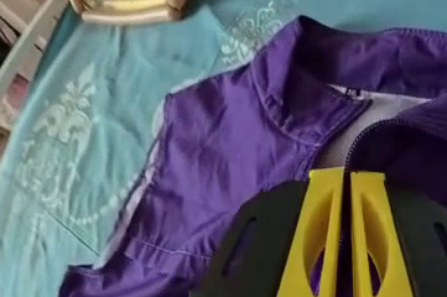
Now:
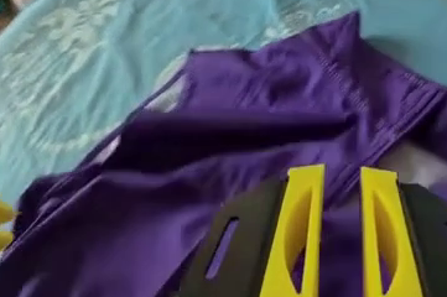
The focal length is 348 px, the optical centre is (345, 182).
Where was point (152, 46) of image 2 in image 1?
[137, 103]
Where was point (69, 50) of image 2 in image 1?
[70, 137]
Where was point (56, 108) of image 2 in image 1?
[80, 187]
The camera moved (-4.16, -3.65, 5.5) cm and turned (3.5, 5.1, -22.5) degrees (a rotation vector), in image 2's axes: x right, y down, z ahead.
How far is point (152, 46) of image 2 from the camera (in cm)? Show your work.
Same point in image 1: (137, 103)
Lens distortion: too large to triangulate
Estimated depth ≈ 45.5 cm
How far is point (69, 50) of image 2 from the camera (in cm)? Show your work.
Same point in image 1: (70, 137)
Lens distortion: too large to triangulate
Estimated depth ≈ 46.5 cm
